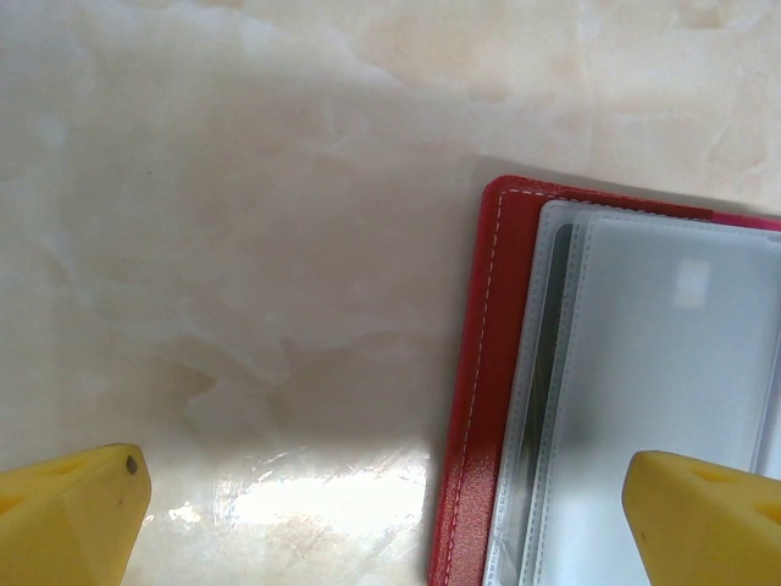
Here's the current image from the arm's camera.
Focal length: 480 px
Viewed through the wrist-mounted camera, the red card holder located at [514, 200] is displaced vertically from the gripper's boresight by 0.04 m up.
